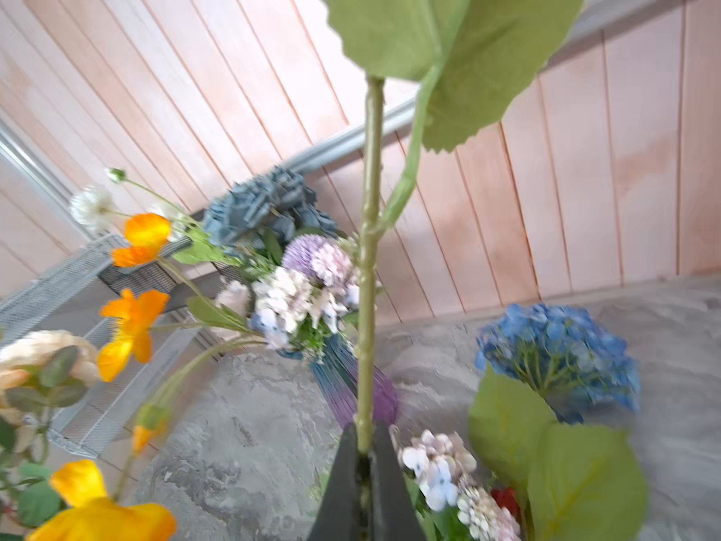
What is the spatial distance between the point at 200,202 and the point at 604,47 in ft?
2.29

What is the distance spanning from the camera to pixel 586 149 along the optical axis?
0.39 m

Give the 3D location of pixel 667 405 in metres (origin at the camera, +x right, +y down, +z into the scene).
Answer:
(0.359, 0.147, 0.350)

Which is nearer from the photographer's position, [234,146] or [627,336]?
[627,336]

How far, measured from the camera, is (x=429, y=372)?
54.9 cm

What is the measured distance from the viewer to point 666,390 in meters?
0.36

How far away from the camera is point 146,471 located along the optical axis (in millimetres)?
739

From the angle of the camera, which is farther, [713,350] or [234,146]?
[234,146]

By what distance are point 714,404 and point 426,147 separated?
1.589 ft

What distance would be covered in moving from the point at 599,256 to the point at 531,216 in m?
0.12

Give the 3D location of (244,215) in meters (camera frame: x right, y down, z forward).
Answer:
(-0.131, -0.058, 0.343)

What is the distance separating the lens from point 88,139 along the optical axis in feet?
2.10

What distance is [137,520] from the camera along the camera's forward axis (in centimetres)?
16.7

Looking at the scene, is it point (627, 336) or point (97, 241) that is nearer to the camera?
point (627, 336)

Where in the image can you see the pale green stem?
[367,281]

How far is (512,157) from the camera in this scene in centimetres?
42.6

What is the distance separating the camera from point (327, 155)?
19.11 inches

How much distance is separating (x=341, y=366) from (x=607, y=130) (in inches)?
17.94
